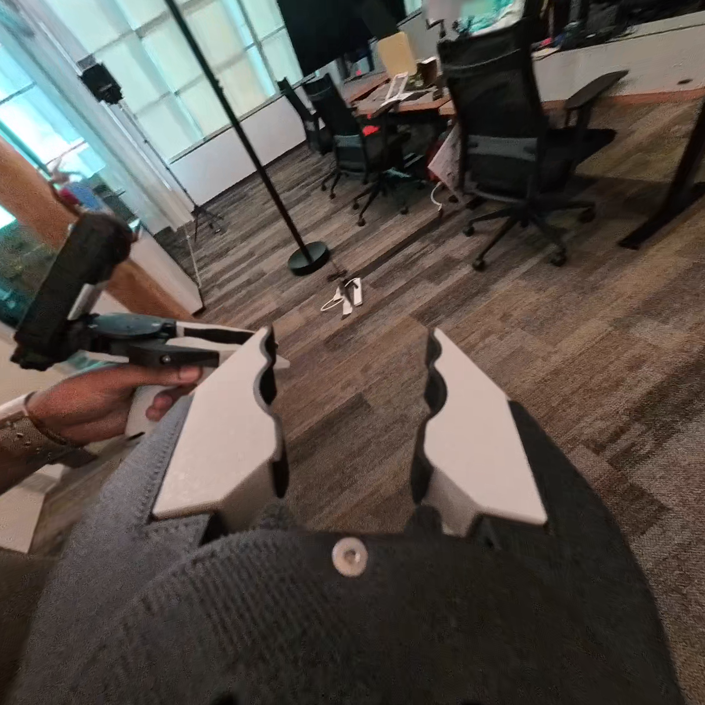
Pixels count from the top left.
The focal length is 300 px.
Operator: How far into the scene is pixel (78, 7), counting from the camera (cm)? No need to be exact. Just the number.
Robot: 372
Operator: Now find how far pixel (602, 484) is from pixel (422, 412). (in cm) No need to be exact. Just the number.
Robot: 63
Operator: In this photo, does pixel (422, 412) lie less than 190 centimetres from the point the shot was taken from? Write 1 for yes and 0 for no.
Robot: 1
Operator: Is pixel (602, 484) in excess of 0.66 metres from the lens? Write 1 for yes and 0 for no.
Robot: 1
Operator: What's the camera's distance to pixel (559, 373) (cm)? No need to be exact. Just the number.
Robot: 120
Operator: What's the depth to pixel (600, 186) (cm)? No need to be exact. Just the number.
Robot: 181
